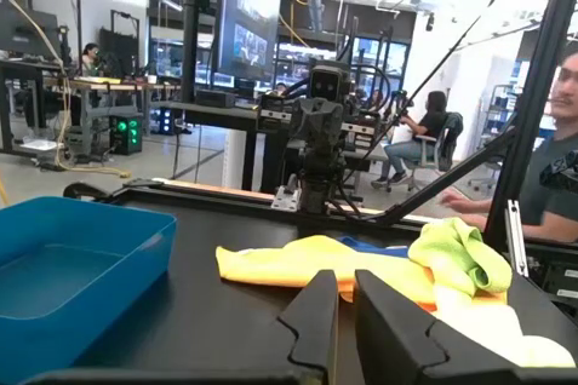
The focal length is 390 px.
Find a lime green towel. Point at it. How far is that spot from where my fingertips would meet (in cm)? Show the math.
Where the fingertips would meet: pixel (346, 290), depth ≈ 11.0 cm
Lime green towel: pixel (469, 268), depth ≈ 50.0 cm
Forward = object depth - fingertip depth = 50.0 - 11.0 = 39.0 cm
Right of the fingertips ≈ 19.4 cm
Down from the fingertips ≈ 4.0 cm
Distance = √(forward² + right² + down²) = √(39.0² + 19.4² + 4.0²) = 43.7 cm
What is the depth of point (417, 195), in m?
0.750
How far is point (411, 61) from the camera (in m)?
4.596
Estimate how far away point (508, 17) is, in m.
4.261
